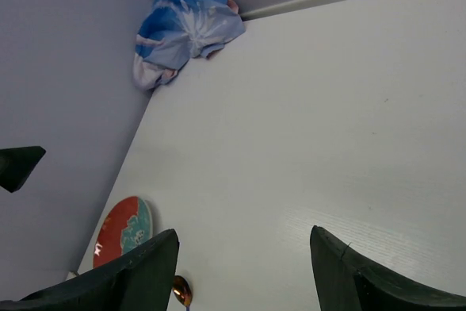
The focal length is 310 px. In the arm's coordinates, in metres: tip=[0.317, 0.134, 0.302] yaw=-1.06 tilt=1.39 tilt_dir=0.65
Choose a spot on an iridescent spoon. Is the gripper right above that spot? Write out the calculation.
Iridescent spoon: pixel (182, 290)
Going straight down, the gripper lands at: (395, 297)
Gap right in the picture ~ -0.333 m
Gap up in the picture ~ 0.041 m
Picture right, in the arm's axes = (cos(yaw), sin(yaw)) = (cos(-1.06), sin(-1.06)) = (0.489, -0.872)
Picture up, in the arm's axes = (-sin(yaw), cos(yaw)) = (0.872, 0.489)
Move = gap right * picture right + gap up * picture up = -0.333 * (0.489, -0.872) + 0.041 * (0.872, 0.489) = (-0.127, 0.310) m
Goal = tip + move = (0.317, 0.134) + (-0.127, 0.310) = (0.190, 0.444) m
Distance to move = sqrt((-0.127)**2 + 0.310**2) = 0.335 m
Lined up (within 0.02 m)? 0.335 >= 0.02, so no
